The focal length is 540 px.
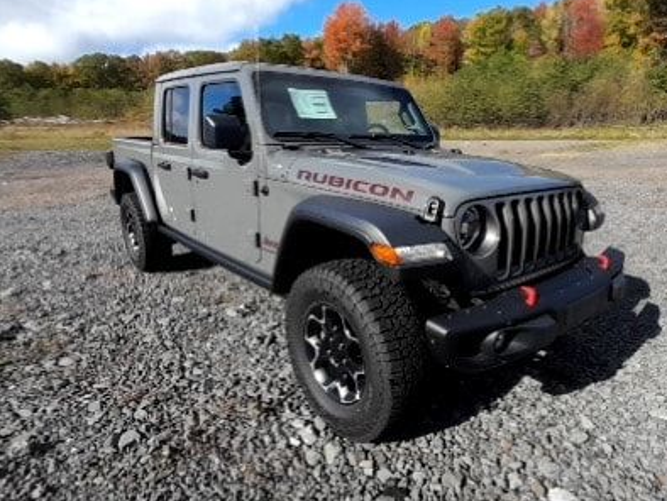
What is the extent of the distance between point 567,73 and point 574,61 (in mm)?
2692

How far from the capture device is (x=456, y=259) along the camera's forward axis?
2551 millimetres

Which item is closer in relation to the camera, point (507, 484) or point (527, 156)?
point (507, 484)

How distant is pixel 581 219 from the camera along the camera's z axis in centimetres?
331

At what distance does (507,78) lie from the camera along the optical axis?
37.3m

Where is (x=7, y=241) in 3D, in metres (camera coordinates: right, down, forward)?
(-4.21, -0.12, 7.77)

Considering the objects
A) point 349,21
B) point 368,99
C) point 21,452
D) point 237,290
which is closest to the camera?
point 21,452

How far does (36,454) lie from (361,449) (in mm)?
1603

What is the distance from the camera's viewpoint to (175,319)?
4.59m

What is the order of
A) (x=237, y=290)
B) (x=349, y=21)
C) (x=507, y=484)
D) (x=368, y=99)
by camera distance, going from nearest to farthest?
(x=507, y=484)
(x=368, y=99)
(x=237, y=290)
(x=349, y=21)

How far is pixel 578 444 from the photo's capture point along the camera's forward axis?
8.82ft

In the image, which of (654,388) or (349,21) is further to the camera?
(349,21)

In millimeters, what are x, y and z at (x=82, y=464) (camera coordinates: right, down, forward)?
(-1197, 1037, 2803)

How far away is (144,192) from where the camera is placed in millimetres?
5398

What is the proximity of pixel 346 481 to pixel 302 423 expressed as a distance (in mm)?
543

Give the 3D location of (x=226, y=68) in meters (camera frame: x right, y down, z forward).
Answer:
(-0.76, -1.33, 4.14)

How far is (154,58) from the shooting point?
80386 millimetres

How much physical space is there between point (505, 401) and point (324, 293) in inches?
51.8

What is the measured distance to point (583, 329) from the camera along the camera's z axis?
13.2 ft

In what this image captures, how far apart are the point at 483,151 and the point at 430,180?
59.2 feet

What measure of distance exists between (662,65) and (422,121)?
35.4 metres

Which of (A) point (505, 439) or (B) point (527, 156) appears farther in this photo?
(B) point (527, 156)

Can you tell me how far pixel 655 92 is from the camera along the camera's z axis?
30304mm
